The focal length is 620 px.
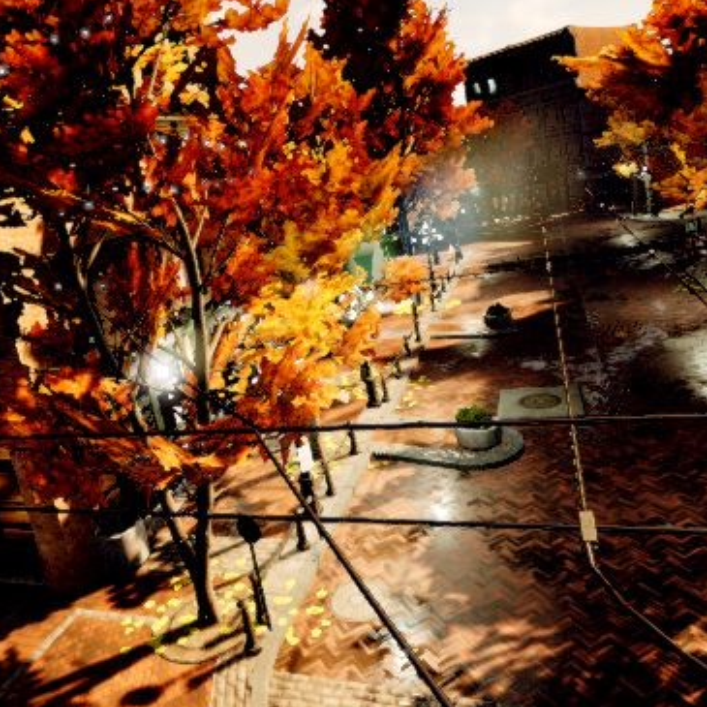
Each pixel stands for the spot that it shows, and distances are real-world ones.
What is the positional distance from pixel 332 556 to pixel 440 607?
7.99 ft

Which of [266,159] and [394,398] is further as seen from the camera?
[394,398]

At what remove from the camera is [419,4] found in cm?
2408

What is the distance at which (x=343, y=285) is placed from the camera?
9854 millimetres

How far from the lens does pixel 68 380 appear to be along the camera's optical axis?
796cm

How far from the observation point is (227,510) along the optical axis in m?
14.1

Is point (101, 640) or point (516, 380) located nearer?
point (101, 640)

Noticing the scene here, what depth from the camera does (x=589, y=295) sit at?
89.8 ft

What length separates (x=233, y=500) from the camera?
570 inches

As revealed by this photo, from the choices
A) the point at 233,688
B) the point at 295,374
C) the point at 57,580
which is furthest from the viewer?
the point at 57,580

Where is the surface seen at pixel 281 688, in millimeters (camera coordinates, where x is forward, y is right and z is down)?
(9231, -1085, 4772)

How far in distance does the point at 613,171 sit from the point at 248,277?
46.8 meters

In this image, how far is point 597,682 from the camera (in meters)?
8.81

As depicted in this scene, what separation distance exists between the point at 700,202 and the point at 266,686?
22942 millimetres

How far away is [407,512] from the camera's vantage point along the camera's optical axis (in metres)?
13.2

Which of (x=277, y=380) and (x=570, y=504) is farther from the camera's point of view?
(x=570, y=504)

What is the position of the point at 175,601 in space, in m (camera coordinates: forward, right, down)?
(11.15, -3.24, 4.41)

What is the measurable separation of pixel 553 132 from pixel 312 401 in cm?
5150

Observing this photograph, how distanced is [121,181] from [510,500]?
11107 millimetres

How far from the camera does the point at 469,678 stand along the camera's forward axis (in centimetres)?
907

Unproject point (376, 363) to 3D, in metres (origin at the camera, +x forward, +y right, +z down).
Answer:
(22.72, 0.72, 0.28)

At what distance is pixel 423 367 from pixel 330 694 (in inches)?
543

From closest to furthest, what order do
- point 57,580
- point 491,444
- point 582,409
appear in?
point 57,580
point 491,444
point 582,409
